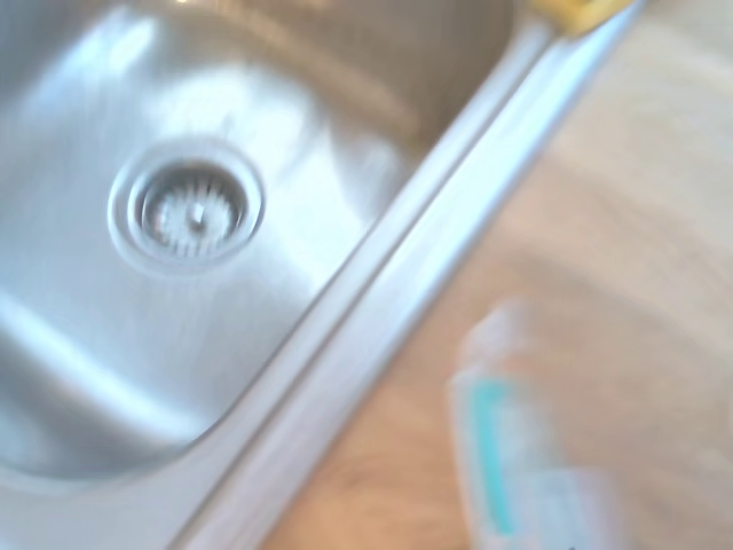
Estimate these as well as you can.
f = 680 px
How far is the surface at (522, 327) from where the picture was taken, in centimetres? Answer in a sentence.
The distance between the lens and the surface at (522, 327) is 32.7 centimetres.

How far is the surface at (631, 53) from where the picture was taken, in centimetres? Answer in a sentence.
The distance between the lens and the surface at (631, 53) is 39.0 centimetres.

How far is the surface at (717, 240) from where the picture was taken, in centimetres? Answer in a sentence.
The distance between the lens and the surface at (717, 240) is 34.6 centimetres.

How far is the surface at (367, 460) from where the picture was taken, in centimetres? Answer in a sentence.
The distance between the lens and the surface at (367, 460) is 30.6 centimetres.

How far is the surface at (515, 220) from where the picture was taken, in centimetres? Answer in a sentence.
The distance between the lens and the surface at (515, 220) is 34.8 centimetres.

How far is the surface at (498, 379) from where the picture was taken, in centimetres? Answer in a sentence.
The distance between the lens and the surface at (498, 379) is 31.8 centimetres.

